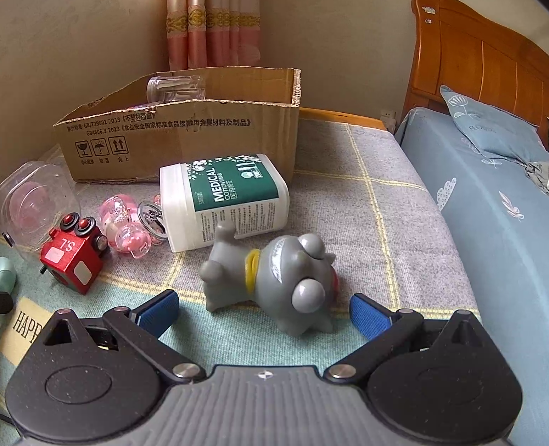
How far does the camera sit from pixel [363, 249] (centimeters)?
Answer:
18.7 cm
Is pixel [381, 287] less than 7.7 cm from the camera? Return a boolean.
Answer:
false
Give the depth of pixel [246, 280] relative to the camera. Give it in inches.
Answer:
4.8 in
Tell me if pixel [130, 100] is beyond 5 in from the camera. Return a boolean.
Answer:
true
